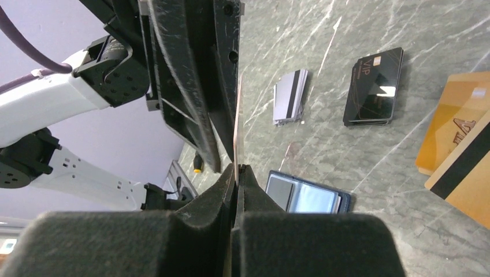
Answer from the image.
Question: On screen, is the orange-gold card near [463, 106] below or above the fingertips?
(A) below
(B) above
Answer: (B) above

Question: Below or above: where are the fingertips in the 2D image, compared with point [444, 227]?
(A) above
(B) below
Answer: (A) above

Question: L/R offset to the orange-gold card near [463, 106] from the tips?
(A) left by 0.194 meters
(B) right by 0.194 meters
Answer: (B) right by 0.194 meters

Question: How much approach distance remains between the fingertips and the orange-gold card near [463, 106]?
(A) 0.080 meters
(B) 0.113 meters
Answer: (A) 0.080 meters

